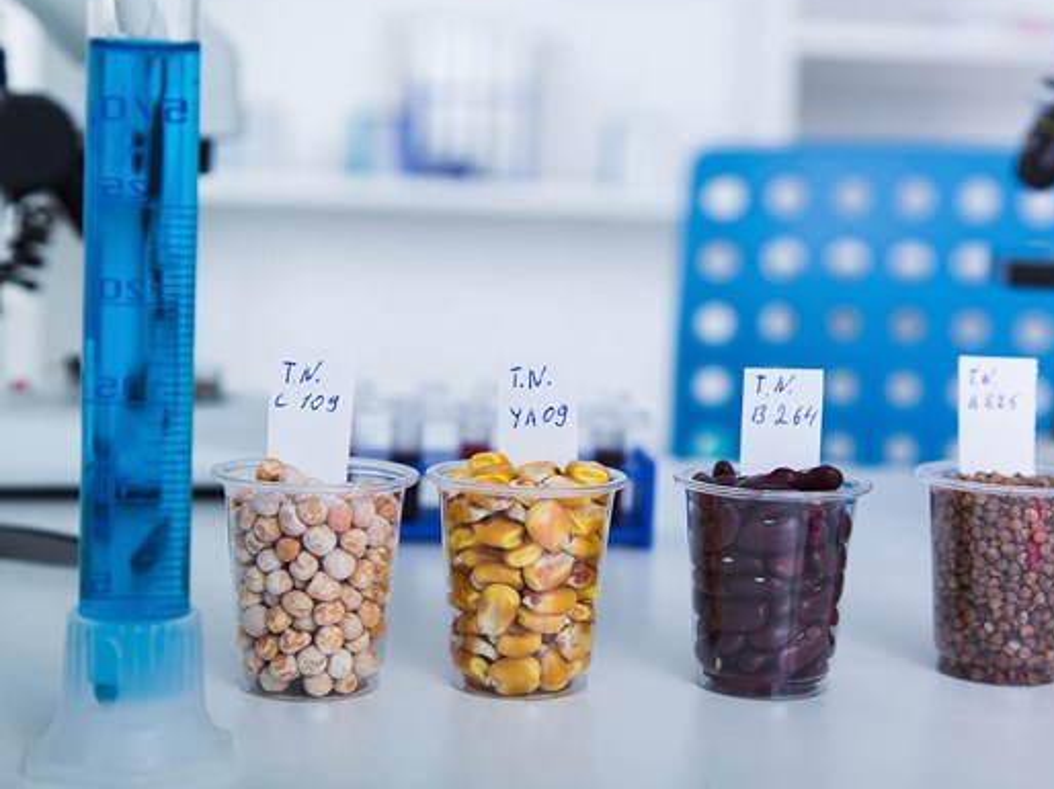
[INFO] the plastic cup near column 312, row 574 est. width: 56 millimeters
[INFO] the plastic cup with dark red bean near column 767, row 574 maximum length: 61 millimeters
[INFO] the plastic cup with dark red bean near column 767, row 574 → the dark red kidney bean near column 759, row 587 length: 4 millimeters
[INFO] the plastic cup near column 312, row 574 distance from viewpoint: 603 millimeters
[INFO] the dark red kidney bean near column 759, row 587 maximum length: 17 millimeters
